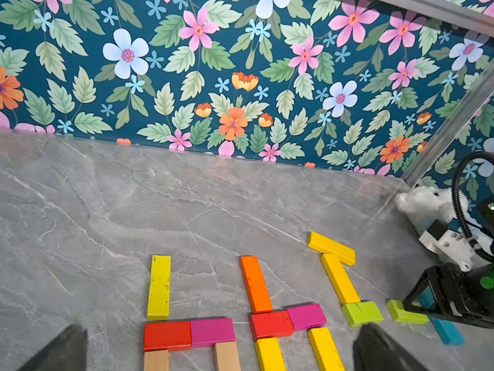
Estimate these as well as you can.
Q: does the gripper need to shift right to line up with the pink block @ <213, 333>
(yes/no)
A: No.
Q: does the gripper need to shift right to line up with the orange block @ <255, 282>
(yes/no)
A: Yes.
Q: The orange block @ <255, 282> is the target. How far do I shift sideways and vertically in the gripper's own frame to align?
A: Right 4.4 centimeters / down 25.3 centimeters.
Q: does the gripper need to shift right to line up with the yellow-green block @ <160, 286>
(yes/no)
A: No.
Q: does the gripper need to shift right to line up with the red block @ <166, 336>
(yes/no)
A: No.
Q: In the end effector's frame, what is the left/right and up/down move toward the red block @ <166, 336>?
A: Left 7.8 centimeters / down 24.1 centimeters.
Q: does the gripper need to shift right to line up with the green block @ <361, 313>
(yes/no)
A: Yes.
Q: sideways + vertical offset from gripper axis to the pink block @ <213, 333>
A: Left 1.9 centimeters / down 25.5 centimeters.
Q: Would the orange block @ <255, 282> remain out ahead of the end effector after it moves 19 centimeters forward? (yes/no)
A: Yes.
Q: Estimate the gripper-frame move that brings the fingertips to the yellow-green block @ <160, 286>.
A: Left 9.8 centimeters / down 22.3 centimeters / forward 23.3 centimeters.
